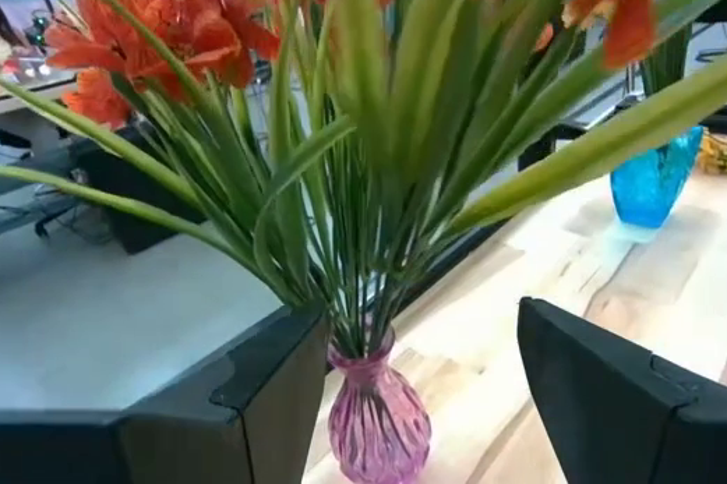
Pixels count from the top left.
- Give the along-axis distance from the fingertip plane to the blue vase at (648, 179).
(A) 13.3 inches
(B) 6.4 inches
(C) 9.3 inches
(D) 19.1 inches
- A
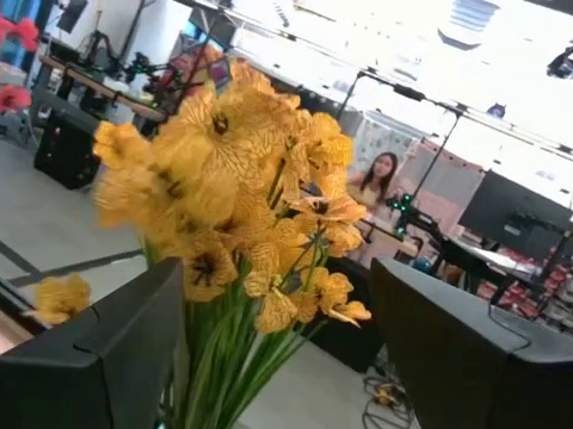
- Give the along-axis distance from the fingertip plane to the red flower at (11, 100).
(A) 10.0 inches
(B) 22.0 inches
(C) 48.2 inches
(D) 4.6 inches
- A
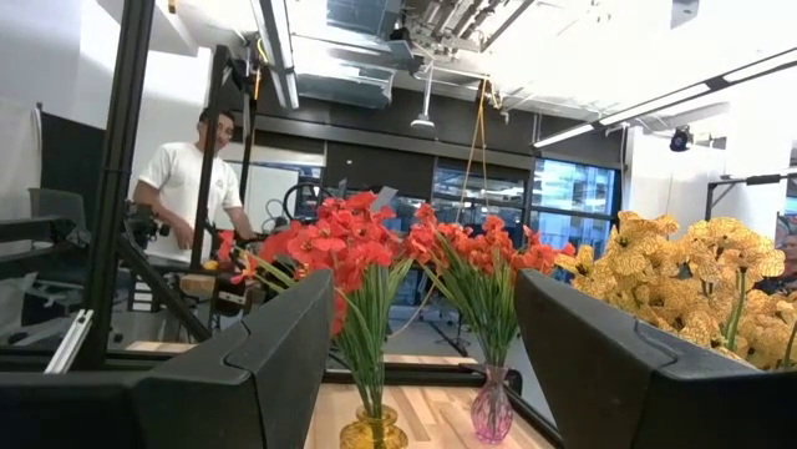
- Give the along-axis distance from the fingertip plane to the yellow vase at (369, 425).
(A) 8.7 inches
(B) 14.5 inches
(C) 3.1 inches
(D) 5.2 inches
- A
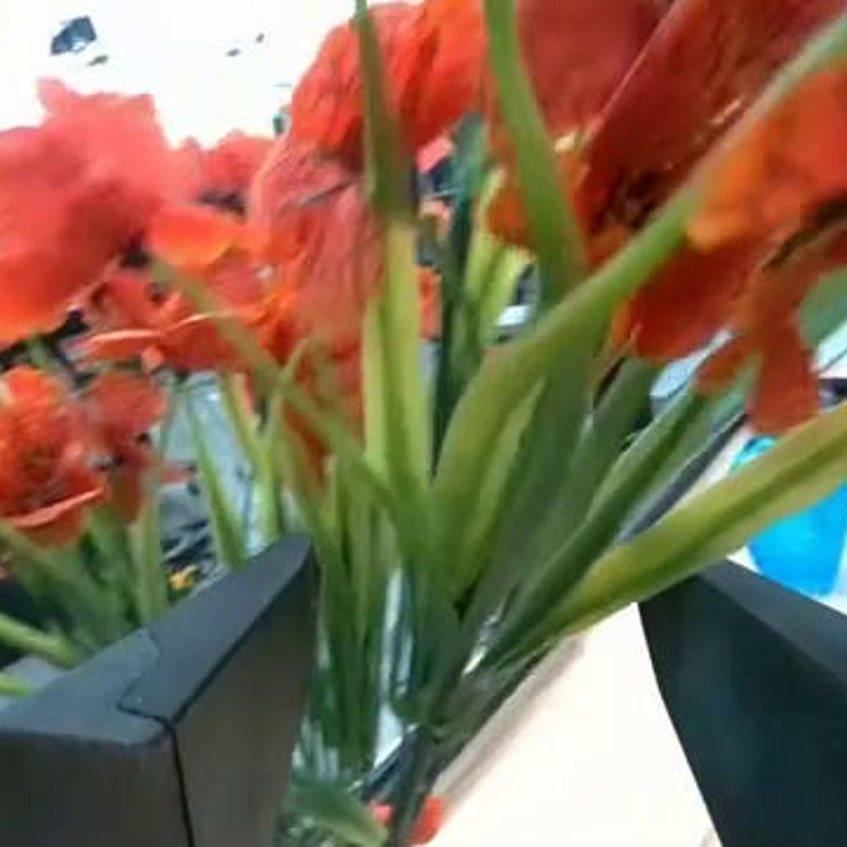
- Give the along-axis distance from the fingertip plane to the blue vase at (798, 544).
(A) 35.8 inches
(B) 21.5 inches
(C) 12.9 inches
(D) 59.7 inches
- C
